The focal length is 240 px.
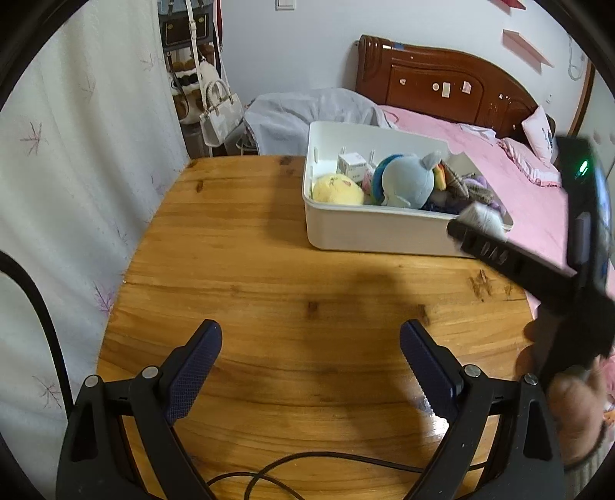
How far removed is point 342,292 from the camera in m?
0.281

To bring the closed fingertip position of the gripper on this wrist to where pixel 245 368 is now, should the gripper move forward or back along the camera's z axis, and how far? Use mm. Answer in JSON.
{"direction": "forward", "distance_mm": 94}

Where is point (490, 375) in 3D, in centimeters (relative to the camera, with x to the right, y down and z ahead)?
(23.4, 15.2, 20.7)

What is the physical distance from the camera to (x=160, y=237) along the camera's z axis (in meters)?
0.328

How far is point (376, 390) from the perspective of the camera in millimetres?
212

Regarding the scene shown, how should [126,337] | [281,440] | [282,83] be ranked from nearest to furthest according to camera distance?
[281,440] → [126,337] → [282,83]

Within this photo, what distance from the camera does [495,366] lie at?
8.37 inches

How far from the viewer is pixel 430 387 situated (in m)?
0.073

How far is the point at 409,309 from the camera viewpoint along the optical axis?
0.267 m

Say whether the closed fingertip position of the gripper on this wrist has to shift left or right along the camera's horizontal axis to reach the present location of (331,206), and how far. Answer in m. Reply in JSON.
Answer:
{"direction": "right", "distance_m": 0.025}

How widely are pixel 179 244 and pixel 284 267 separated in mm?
167

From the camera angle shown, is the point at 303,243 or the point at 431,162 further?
the point at 303,243

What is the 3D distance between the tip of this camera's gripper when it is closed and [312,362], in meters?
0.126

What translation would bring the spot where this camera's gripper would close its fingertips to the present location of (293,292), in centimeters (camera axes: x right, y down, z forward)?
(-1.8, 0.7, 14.9)

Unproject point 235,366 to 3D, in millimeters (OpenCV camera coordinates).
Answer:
(-77, 117, 224)

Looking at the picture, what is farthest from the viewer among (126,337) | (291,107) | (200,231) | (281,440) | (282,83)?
(282,83)

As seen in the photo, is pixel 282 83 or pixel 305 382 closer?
pixel 305 382

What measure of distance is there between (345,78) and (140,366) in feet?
4.355

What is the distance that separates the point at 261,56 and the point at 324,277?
1.138m

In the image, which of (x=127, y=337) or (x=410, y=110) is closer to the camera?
(x=127, y=337)

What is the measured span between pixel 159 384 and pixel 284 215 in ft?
1.021

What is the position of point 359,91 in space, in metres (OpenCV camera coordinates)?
(0.253, -0.812, 0.934)

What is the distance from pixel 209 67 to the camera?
0.594 m

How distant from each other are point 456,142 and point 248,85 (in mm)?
1041

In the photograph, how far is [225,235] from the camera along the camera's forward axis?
330mm

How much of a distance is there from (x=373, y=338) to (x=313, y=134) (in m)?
0.340

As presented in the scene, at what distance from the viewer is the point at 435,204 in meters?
0.306
